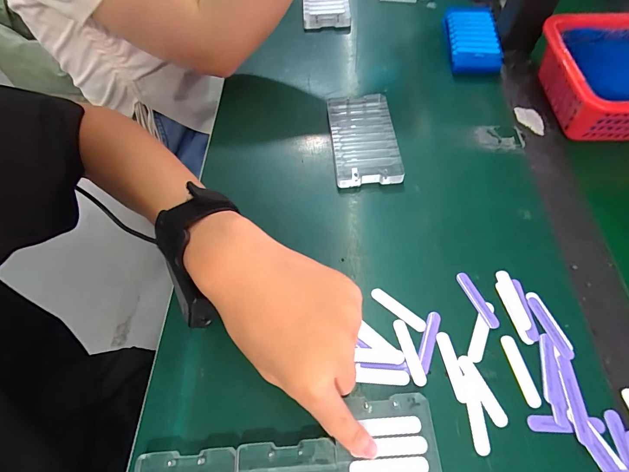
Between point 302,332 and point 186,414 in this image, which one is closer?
point 302,332

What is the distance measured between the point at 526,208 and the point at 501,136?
9.4 cm

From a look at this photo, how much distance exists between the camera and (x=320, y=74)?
46.1 centimetres

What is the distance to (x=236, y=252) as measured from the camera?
0.713 ft

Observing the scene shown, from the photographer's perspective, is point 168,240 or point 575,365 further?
point 575,365

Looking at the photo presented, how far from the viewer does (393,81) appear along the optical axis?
431 mm

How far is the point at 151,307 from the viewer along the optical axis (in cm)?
105.5

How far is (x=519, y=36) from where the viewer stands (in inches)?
16.65

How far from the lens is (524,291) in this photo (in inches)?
11.49

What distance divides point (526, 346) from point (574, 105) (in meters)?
0.263

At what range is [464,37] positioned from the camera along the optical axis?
445mm

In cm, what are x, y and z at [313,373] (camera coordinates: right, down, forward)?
(0.0, 7.4, 18.7)

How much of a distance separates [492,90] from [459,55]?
63 mm

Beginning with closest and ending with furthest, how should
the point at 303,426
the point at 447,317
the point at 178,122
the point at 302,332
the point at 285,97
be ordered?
the point at 302,332 → the point at 303,426 → the point at 447,317 → the point at 285,97 → the point at 178,122

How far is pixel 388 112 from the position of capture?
0.391 metres

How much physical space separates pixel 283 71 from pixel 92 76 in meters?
0.277

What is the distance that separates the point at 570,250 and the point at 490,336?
116 millimetres

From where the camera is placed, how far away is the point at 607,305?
0.285 m

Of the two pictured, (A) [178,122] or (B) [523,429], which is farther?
(A) [178,122]

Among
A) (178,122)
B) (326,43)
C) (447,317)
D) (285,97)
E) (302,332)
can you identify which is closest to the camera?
(302,332)

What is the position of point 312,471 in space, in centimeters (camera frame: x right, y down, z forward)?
(-0.1, 15.6, 23.0)

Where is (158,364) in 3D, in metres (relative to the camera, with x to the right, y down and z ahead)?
(-0.123, 0.102, 0.274)

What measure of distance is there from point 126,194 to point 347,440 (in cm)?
25.3
